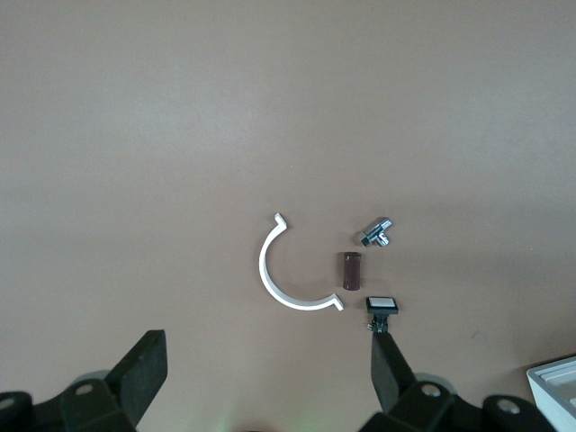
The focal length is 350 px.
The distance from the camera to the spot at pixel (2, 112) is 0.606 meters.
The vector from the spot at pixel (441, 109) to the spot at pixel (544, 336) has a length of 0.438 meters.
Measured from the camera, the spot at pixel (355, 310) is 0.626 meters away.
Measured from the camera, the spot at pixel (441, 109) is 0.554 meters away.
